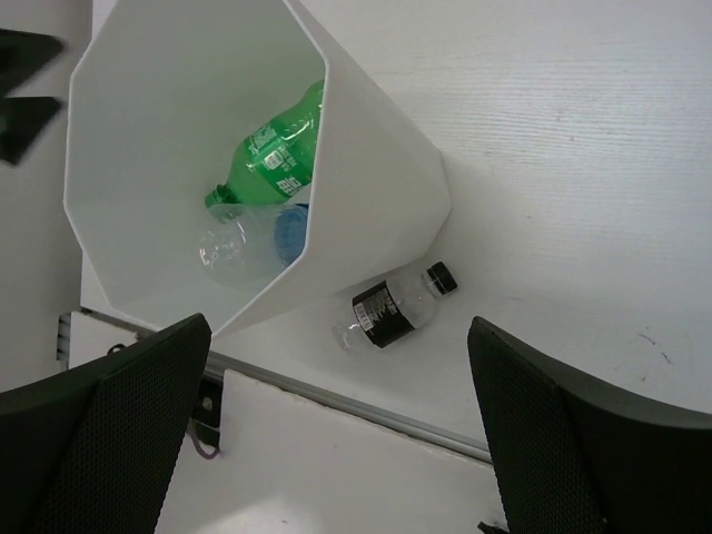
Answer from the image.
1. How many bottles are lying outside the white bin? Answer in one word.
One
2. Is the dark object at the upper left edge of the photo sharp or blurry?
Blurry
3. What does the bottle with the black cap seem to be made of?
Clear plastic
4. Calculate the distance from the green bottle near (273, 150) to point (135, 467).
approximately 28.3 cm
